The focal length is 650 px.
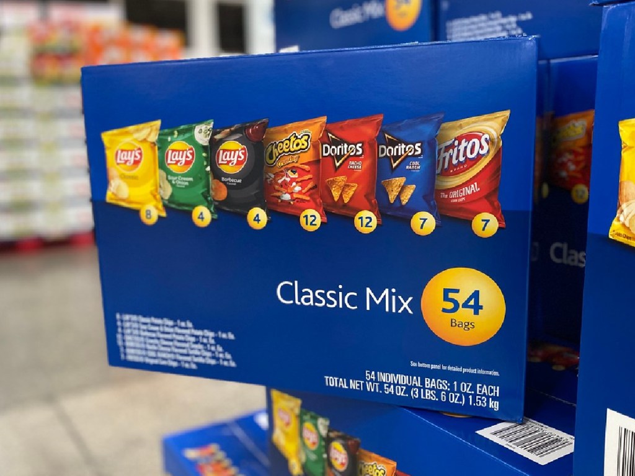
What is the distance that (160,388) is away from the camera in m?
1.76

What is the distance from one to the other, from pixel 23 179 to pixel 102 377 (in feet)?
9.60

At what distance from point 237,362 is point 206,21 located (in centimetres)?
639

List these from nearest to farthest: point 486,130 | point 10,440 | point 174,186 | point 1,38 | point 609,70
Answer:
1. point 609,70
2. point 486,130
3. point 174,186
4. point 10,440
5. point 1,38

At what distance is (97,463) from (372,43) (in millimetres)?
1033

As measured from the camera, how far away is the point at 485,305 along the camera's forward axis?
24.9 inches

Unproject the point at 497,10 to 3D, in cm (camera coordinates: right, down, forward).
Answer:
(23, -29, 82)

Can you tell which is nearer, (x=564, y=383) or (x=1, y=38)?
(x=564, y=383)

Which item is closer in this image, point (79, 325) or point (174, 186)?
point (174, 186)

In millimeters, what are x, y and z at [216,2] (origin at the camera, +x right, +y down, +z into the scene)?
(-1049, -2442, 6680)

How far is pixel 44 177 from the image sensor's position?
4469mm

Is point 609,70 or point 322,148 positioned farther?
point 322,148

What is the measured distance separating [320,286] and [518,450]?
0.25m

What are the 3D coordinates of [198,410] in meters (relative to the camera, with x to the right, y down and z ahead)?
(-0.30, 0.43, 1.61)

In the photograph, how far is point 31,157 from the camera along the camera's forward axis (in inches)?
173

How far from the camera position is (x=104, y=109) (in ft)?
2.40

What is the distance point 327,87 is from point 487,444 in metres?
0.38

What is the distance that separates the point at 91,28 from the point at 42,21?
0.35m

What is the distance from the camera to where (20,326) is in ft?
8.32

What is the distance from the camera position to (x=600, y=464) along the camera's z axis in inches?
20.7

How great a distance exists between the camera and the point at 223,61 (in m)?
0.67

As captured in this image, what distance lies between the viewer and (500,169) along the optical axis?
60 cm

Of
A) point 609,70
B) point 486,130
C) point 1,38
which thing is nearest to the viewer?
point 609,70
